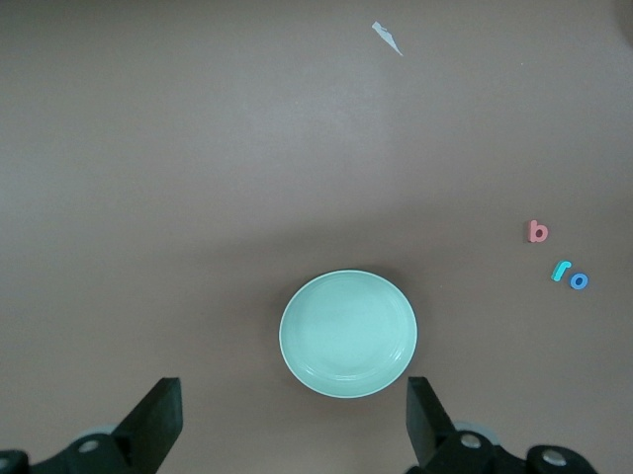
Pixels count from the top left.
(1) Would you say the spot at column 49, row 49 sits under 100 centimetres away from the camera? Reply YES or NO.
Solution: YES
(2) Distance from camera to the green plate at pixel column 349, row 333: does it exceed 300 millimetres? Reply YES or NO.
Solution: YES
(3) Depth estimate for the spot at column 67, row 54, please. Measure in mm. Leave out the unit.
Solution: 494
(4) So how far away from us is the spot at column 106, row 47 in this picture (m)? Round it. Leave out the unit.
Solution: 0.49
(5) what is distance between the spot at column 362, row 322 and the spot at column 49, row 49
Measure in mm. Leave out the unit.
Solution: 558
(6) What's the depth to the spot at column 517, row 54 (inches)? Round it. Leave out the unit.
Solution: 20
